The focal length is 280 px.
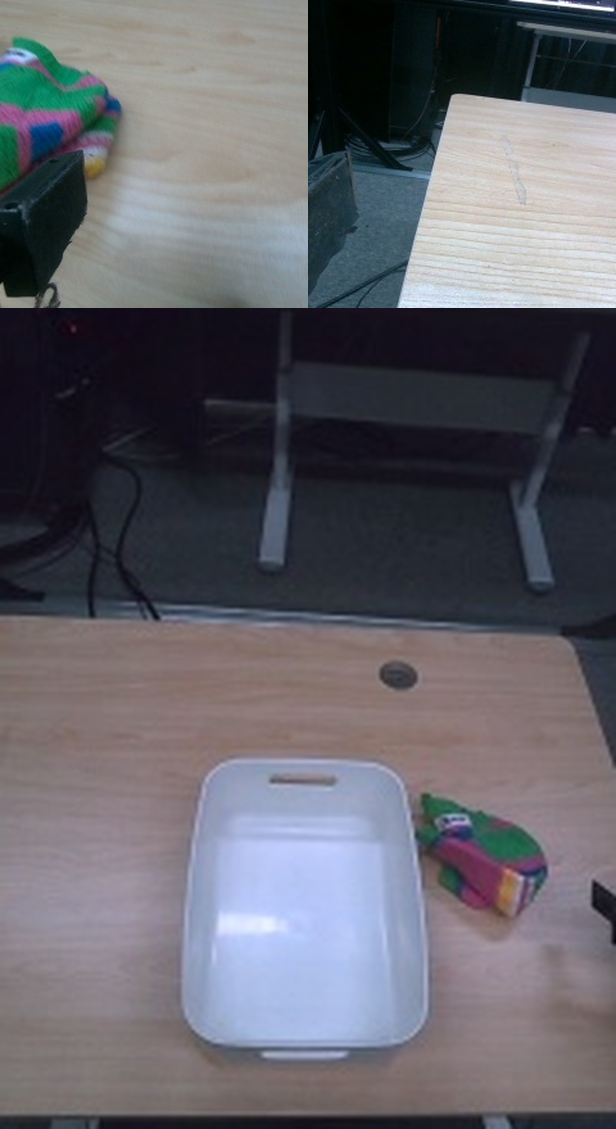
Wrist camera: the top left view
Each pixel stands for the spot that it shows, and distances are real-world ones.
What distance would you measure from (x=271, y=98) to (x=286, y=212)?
102 mm

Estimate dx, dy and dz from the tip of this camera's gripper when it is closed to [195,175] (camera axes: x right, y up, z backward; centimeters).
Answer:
(1.1, -0.7, -6.6)

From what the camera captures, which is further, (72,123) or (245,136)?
(245,136)

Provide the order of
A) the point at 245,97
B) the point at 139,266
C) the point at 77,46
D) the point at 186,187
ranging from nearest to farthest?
the point at 139,266
the point at 186,187
the point at 245,97
the point at 77,46

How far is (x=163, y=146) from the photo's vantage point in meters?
0.194

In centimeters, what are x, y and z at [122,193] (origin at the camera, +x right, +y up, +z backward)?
(-1.9, -2.4, -17.3)

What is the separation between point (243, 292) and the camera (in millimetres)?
133

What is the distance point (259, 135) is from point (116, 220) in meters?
0.115

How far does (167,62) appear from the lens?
0.259 metres

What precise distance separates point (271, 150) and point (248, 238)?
67mm

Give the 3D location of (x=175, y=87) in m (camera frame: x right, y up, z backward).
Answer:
(0.018, 0.056, -0.235)

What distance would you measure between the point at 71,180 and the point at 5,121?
0.083 m

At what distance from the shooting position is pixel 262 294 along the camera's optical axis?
13.1 centimetres

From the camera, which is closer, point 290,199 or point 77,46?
point 290,199

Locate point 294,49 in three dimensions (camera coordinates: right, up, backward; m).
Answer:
(0.137, 0.102, -0.262)

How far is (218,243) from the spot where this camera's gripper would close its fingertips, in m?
0.059

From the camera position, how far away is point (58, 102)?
165 millimetres

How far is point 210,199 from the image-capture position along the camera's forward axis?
166 mm

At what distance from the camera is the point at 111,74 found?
25.2 cm

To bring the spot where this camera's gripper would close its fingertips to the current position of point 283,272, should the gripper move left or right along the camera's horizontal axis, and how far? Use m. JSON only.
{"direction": "right", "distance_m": 0.049}

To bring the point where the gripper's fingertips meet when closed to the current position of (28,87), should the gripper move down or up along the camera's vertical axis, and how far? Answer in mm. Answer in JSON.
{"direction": "up", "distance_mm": 45}

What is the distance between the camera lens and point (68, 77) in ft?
0.668

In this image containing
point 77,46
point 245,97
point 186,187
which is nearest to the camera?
point 186,187

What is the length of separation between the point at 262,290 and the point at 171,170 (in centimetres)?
8.6

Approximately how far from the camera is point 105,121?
0.188 m
